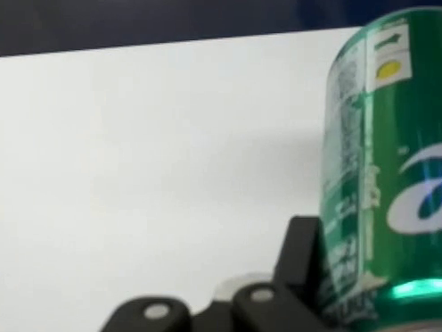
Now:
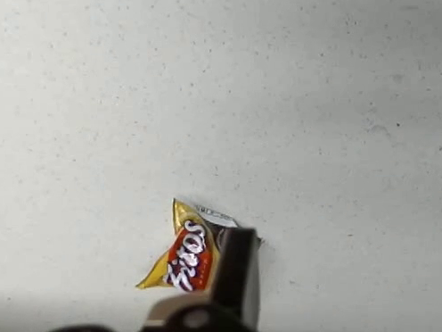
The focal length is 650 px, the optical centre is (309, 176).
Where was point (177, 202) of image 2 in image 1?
out of view
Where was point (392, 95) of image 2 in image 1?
out of view
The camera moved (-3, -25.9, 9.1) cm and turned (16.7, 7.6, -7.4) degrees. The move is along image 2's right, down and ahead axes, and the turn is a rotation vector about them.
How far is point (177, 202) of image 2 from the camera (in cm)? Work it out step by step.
Match in image 1: out of view, so can't triangulate
Estimated depth ≈ 70.3 cm
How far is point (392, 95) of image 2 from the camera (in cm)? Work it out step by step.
Match in image 1: out of view, so can't triangulate
Estimated depth ≈ 67.2 cm
